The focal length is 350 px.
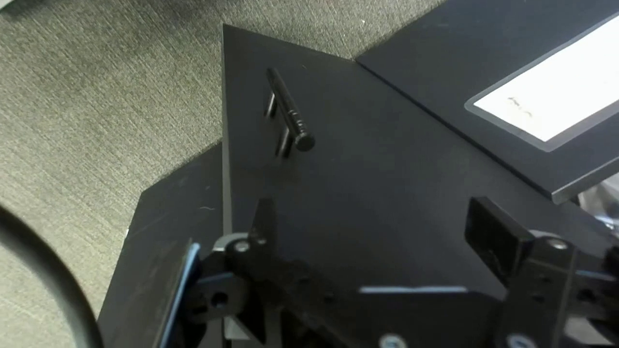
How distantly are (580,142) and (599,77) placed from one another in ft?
0.376

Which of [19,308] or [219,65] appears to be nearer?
[219,65]

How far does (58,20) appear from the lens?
819mm

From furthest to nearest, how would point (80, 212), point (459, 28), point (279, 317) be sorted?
point (80, 212) → point (459, 28) → point (279, 317)

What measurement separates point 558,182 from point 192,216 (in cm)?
58.4

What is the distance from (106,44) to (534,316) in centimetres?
102.0

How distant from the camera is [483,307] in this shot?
90 mm

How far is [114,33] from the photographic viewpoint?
2.814ft

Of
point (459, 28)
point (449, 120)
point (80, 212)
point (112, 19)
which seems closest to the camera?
point (449, 120)

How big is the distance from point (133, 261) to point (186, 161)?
1.433ft

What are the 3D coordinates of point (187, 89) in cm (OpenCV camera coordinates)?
(-33.2, -23.1, 96.1)

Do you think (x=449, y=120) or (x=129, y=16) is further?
(x=129, y=16)

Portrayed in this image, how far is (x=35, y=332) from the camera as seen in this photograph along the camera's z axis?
4.135ft

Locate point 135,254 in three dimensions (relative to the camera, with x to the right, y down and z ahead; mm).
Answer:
(-339, 155, 689)

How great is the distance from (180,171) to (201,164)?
75 millimetres

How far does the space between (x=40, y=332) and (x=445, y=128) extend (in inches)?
59.91

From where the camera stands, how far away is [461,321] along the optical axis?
8.5 centimetres

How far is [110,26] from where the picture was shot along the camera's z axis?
847mm

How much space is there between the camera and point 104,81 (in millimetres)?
906

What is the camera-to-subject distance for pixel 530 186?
1.191 feet

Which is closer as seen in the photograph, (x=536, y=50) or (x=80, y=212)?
(x=536, y=50)

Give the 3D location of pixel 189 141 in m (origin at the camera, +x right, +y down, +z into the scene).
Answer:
(-0.351, -0.097, 1.034)

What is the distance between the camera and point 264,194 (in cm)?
21.2
